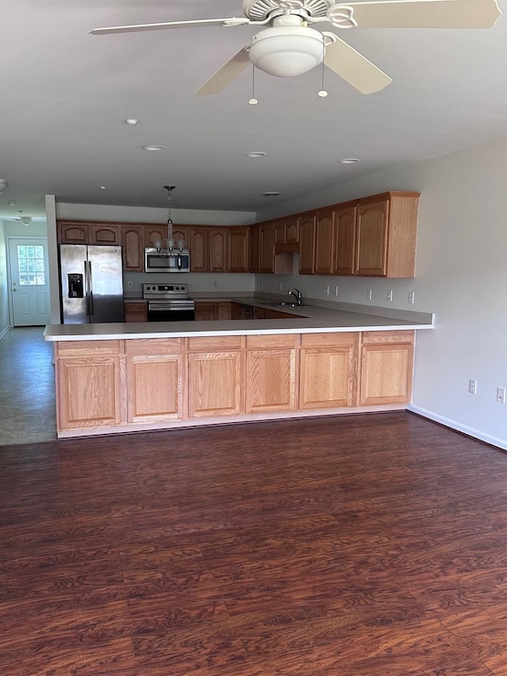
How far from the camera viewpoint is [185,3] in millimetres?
1912

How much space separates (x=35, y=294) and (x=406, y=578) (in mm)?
10905

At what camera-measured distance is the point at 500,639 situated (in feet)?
6.08

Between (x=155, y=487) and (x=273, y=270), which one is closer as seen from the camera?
(x=155, y=487)

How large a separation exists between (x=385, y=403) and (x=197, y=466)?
7.11 feet

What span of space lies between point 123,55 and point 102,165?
252cm

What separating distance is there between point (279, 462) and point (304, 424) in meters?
0.97

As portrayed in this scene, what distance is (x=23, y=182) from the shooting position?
560 cm

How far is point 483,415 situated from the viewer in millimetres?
4016

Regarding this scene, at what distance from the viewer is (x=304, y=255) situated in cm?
614

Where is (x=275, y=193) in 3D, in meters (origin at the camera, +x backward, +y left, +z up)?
(-6.36, -0.28, 1.83)

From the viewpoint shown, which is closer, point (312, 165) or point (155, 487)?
point (155, 487)

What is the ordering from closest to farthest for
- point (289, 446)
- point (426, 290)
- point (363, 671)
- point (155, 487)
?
point (363, 671)
point (155, 487)
point (289, 446)
point (426, 290)

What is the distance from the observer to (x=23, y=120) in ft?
10.7

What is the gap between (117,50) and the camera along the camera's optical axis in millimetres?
2250

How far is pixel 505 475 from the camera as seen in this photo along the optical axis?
3371mm

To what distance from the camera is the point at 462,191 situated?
412 centimetres

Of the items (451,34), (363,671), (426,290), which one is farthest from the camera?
(426,290)

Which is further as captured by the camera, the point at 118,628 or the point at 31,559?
the point at 31,559

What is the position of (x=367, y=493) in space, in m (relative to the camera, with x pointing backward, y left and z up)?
(-3.05, -0.69, -0.95)

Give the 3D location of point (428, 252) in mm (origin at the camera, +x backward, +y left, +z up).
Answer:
(-4531, -1570, 764)

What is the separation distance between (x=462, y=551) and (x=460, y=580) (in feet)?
0.83

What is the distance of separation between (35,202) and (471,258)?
618 centimetres
